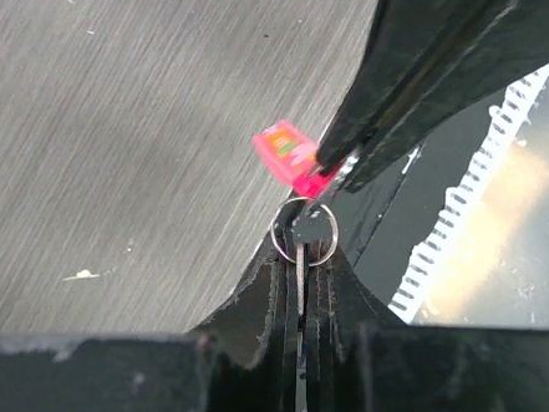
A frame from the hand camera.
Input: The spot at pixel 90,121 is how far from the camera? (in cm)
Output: Estimated at 34.1 centimeters.
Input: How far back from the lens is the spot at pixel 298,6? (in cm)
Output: 34.6 centimeters, roughly.
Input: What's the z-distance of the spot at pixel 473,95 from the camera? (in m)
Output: Looks like 0.096 meters.
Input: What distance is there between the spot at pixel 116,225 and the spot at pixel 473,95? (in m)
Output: Somewhere around 0.302 meters.
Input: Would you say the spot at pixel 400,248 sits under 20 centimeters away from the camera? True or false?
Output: false
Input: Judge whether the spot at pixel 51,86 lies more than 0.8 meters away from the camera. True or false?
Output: false
